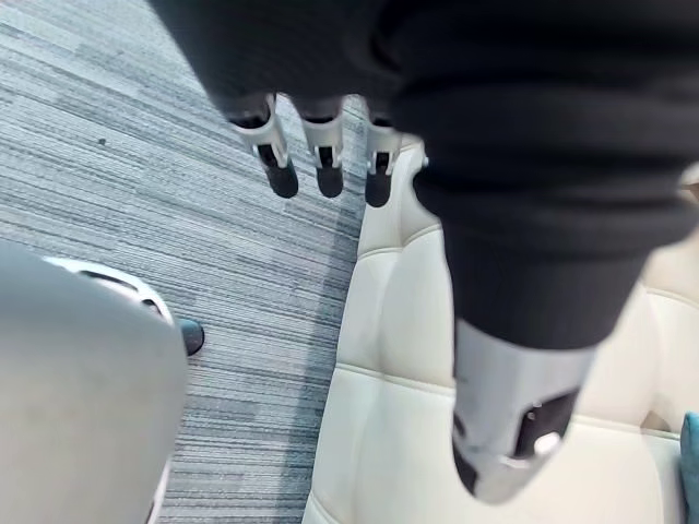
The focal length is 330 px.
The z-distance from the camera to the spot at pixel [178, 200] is 0.550m.
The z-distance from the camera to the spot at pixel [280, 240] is 0.615m.
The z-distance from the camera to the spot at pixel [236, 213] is 0.588m.
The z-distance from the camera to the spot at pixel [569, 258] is 0.050m.
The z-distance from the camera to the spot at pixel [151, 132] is 0.552m.
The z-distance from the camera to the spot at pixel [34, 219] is 0.463m.
